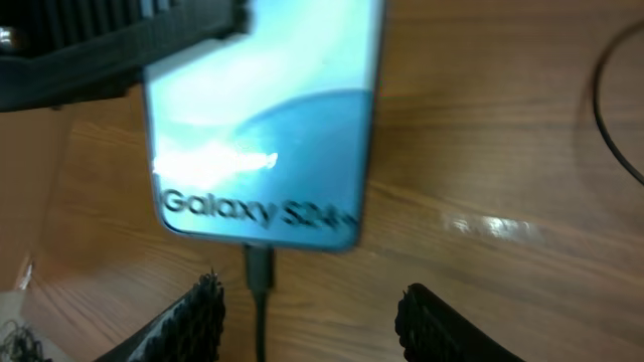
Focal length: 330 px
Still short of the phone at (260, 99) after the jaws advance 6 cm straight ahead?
no
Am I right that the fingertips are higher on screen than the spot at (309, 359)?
yes
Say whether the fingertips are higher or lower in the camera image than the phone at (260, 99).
lower
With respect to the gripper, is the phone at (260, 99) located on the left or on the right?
left
